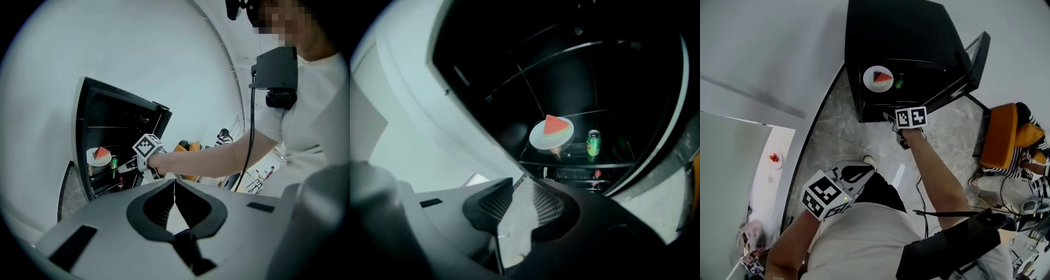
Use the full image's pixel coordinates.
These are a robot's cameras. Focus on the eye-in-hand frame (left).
The distance from the camera to the plate at 100,162 is 0.34 meters.
The distance from the camera to the surface at 134,88 is 0.78 meters.
The distance from the camera to the surface at 169,165 is 0.25 meters.
The distance from the camera to the surface at 205,132 is 2.05 meters.
The distance from the camera to the surface at 246,106 is 2.48 meters.
